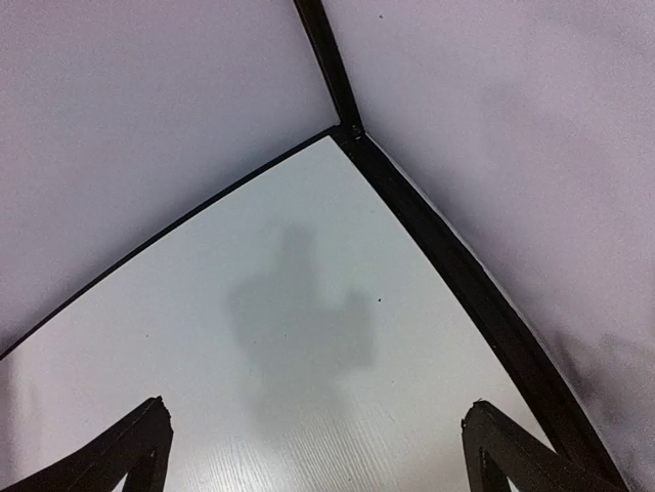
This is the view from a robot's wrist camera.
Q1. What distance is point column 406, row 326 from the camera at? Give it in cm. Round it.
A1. I'd estimate 37cm.

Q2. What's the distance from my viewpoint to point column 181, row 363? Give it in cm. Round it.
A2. Point column 181, row 363 sits about 43cm away.

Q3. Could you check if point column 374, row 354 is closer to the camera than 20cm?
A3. No.

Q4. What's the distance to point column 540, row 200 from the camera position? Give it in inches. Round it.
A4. It's about 9in away.

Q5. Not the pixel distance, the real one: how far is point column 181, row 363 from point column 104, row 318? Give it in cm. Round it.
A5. That's roughly 21cm.

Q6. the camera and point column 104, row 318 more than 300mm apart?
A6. Yes.

